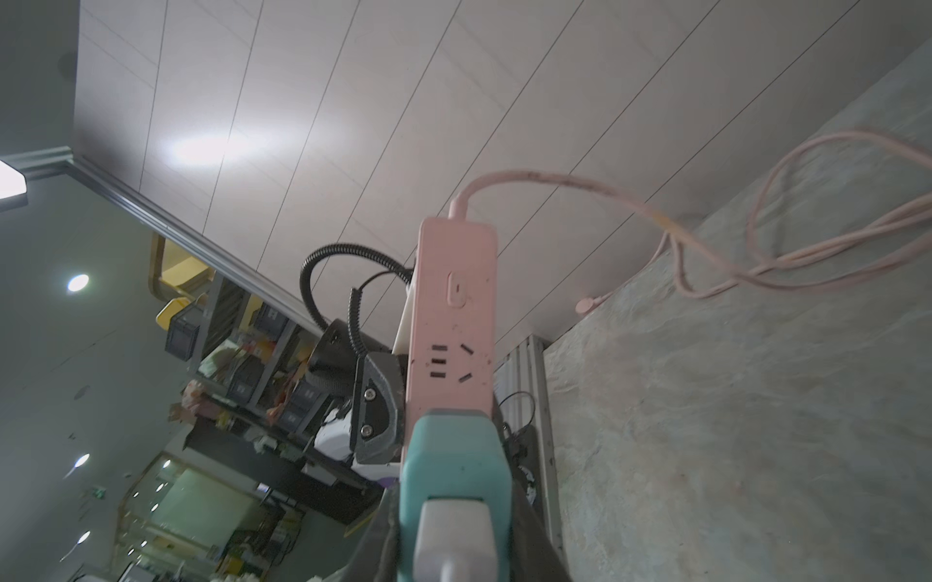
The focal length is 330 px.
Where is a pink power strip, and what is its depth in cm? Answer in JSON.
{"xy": [451, 362], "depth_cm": 15.5}
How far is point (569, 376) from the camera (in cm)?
52.2
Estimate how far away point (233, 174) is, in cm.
62.7
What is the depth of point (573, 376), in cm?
51.4
